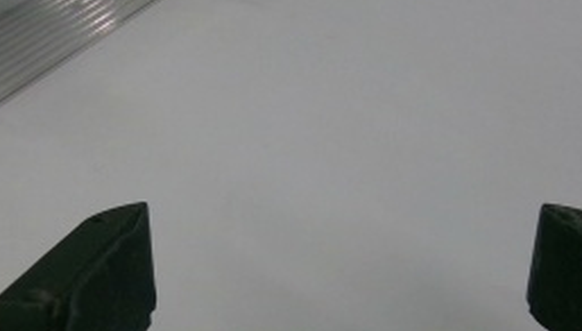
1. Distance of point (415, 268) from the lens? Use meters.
The depth is 0.200 meters.
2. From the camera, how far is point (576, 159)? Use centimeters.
Maybe 22.7 centimeters.
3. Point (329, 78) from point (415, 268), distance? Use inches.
Around 5.1 inches.
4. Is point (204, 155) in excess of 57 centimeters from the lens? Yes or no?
No.
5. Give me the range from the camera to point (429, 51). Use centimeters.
Its depth is about 29.1 centimeters.
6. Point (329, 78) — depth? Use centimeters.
28.5 centimeters or so.
